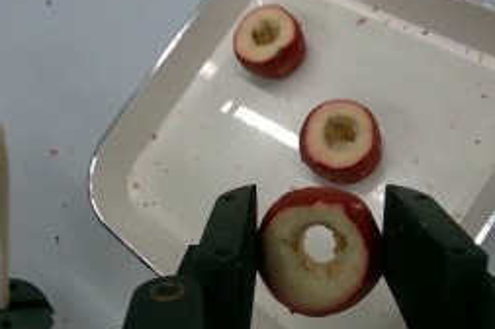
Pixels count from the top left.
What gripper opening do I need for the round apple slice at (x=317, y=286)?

23 mm

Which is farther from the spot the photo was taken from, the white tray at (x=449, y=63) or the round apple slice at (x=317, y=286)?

the white tray

